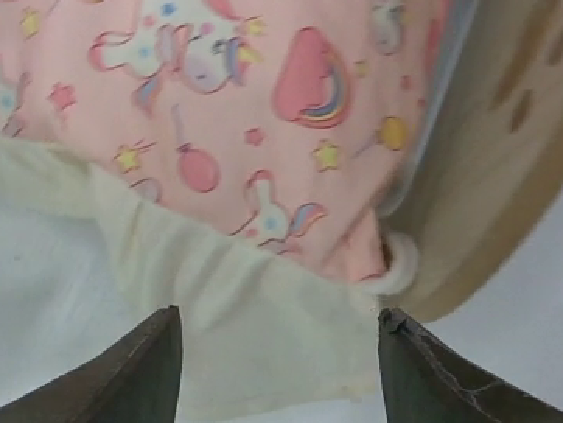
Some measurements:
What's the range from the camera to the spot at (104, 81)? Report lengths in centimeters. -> Approximately 22.5 cm.
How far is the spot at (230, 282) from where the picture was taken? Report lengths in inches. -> I'd estimate 9.6 in.
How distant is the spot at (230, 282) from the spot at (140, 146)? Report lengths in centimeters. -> They're about 6.3 cm apart.
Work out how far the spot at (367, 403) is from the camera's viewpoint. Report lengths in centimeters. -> About 36.3 cm from the camera.
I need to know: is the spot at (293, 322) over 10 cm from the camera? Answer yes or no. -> yes
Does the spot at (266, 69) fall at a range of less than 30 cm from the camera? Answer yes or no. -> yes
